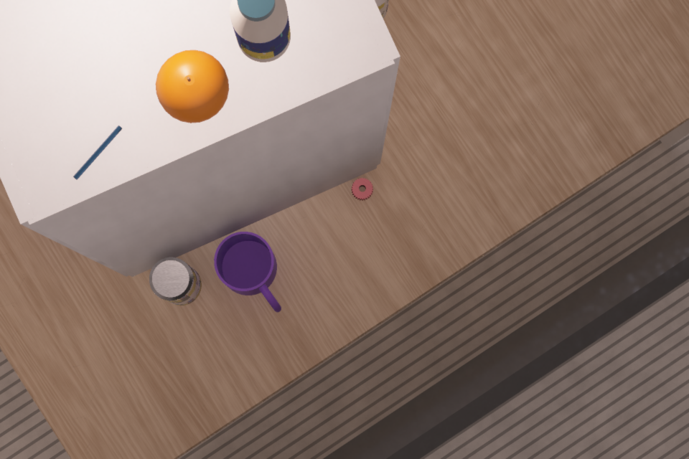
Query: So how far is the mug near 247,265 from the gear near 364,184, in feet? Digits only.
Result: 0.6
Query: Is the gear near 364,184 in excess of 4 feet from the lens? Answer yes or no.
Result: Yes
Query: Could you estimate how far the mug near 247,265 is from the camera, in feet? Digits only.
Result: 6.8
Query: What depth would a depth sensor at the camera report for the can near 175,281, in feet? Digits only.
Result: 6.4
